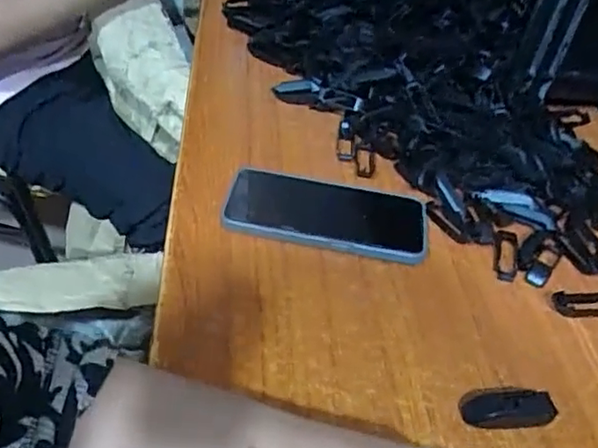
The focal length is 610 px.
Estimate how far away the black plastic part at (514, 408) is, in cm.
38.1
